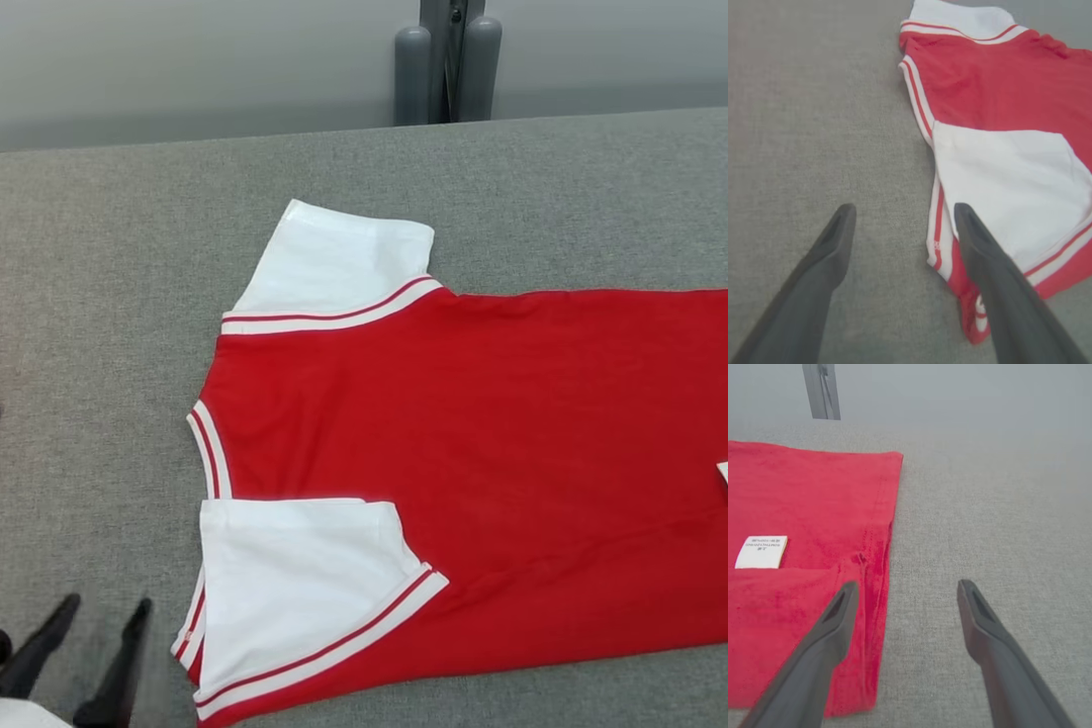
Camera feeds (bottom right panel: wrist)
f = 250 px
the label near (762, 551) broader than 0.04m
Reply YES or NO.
NO

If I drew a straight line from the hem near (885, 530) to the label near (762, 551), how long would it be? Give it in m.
approx. 0.083m

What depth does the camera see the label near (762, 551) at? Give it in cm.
approx. 16.1cm

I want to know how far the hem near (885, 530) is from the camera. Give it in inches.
approx. 7.2in

